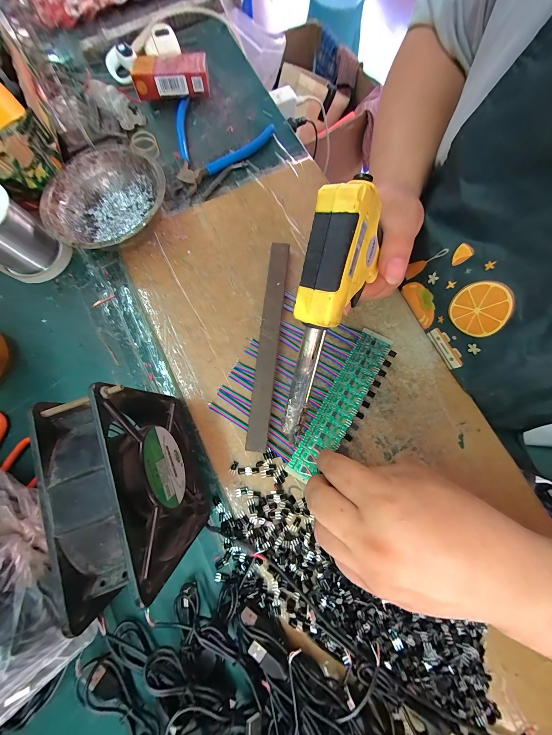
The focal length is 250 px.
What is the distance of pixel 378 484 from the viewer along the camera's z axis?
155 mm

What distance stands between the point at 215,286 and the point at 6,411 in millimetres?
248

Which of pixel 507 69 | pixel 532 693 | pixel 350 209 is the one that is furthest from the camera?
pixel 532 693

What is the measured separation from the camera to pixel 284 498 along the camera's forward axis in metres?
0.23

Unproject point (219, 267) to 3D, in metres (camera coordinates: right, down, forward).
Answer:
(-0.064, -0.113, 0.284)

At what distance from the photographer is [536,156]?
16.5cm

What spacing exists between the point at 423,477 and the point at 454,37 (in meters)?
0.38

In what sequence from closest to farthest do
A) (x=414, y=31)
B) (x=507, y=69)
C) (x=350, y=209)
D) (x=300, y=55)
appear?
(x=350, y=209)
(x=507, y=69)
(x=414, y=31)
(x=300, y=55)

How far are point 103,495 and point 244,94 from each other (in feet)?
1.59

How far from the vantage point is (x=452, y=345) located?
237 millimetres

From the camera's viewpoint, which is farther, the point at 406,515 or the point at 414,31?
the point at 414,31

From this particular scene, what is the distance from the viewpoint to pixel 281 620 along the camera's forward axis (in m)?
0.22

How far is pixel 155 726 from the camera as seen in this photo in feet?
0.65

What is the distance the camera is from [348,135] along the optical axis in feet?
2.46

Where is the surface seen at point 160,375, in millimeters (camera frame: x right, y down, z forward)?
(-121, 9, 263)

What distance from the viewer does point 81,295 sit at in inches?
11.01

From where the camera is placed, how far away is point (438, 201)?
22.7cm

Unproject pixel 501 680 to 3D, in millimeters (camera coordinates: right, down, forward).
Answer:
(188, 262, 209)

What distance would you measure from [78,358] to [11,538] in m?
0.16

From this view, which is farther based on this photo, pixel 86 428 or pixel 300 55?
pixel 300 55

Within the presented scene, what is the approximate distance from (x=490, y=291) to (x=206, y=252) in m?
0.27

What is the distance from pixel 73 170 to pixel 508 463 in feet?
1.80
